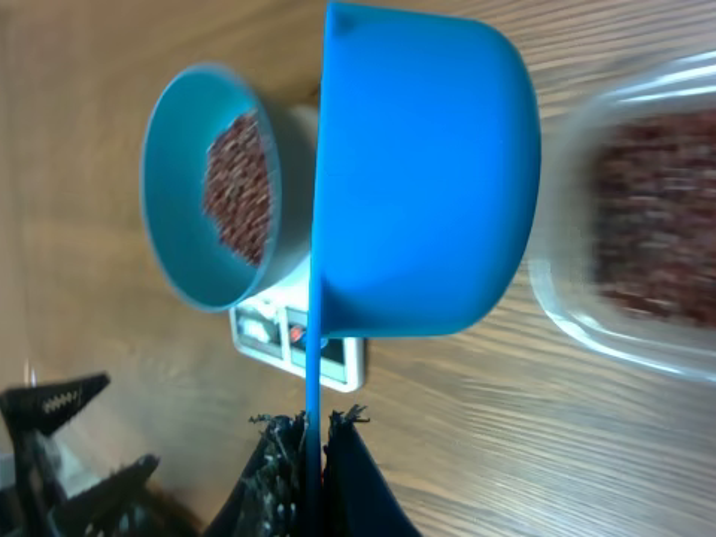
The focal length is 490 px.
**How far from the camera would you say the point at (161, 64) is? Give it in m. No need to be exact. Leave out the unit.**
0.53

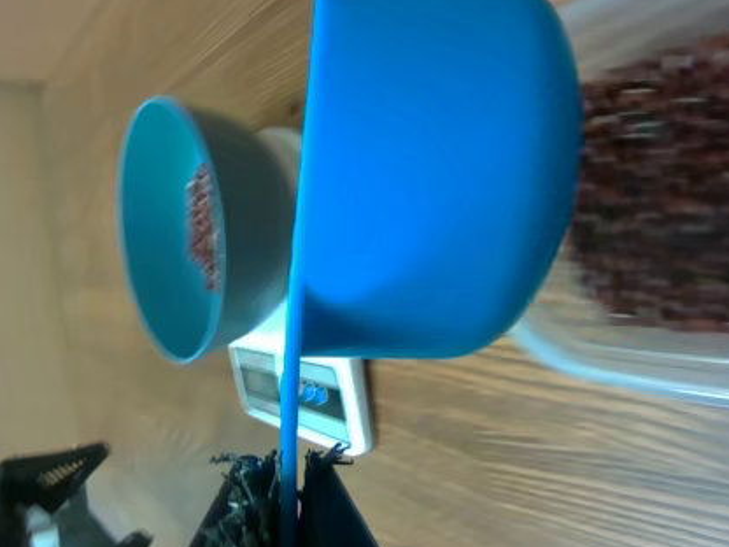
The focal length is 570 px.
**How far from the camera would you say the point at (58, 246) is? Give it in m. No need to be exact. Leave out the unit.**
1.00

